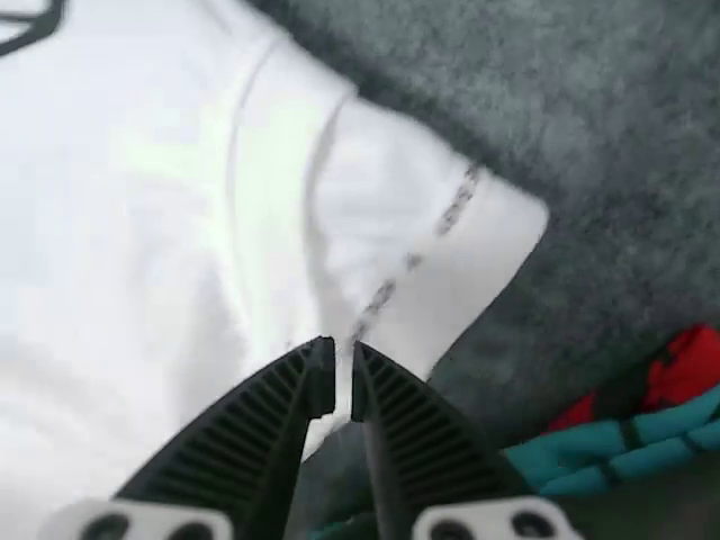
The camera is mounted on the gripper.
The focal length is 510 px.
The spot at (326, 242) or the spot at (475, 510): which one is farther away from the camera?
spot at (326, 242)
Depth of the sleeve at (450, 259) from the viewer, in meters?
0.154
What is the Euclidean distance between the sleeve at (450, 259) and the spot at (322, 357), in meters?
0.054
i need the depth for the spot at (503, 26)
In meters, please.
0.130
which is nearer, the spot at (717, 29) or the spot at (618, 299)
spot at (717, 29)
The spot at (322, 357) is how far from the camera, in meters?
0.122
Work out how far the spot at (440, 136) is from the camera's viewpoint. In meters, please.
0.140
